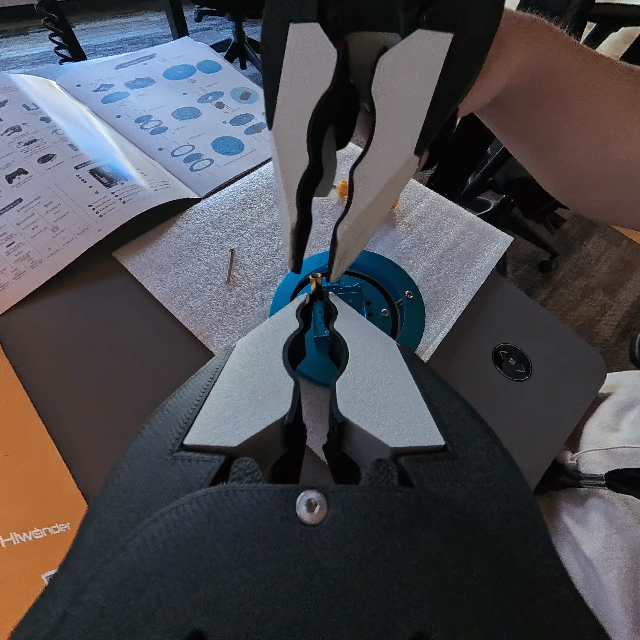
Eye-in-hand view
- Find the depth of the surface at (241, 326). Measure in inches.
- 9.0 in
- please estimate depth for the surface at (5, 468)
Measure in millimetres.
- 133 mm
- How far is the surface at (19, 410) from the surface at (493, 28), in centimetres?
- 31.1 cm
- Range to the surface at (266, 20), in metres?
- 0.116 m
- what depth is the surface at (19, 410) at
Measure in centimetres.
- 17.2 cm
